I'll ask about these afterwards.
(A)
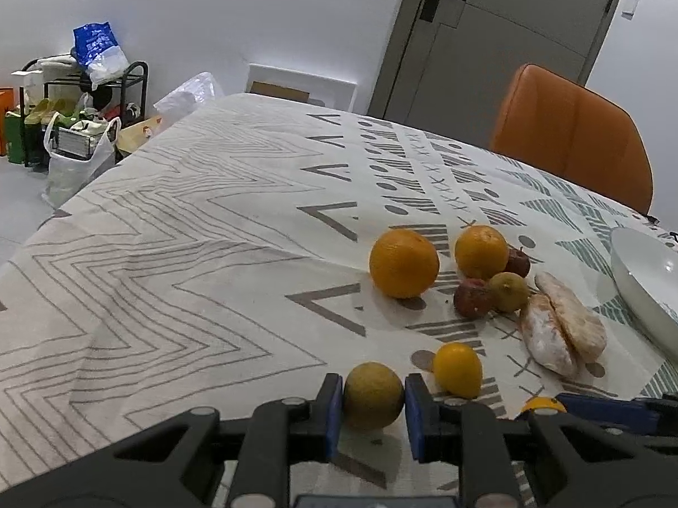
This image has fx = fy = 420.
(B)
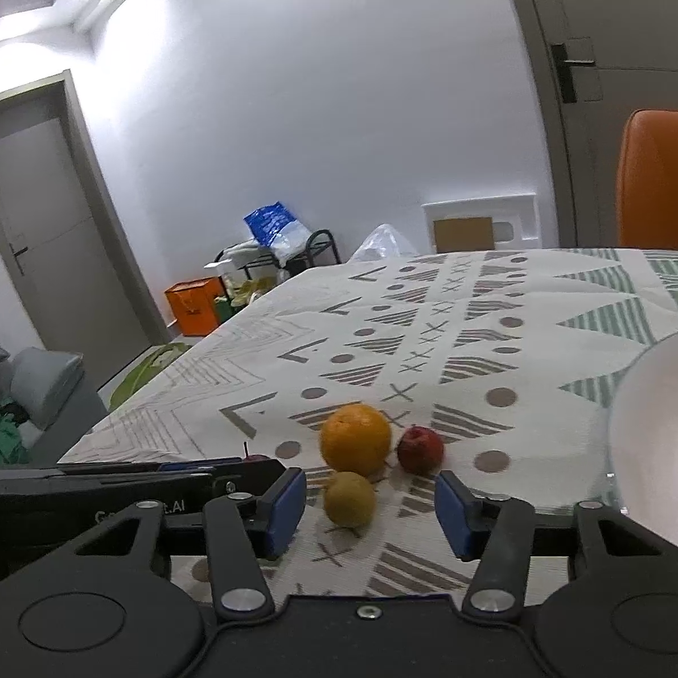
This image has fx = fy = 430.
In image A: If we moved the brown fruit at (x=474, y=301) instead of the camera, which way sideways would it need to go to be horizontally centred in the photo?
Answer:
Left.
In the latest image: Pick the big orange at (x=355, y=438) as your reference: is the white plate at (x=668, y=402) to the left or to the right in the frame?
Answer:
Right.
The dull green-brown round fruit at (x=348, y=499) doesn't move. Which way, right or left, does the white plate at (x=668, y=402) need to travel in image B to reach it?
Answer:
Left.
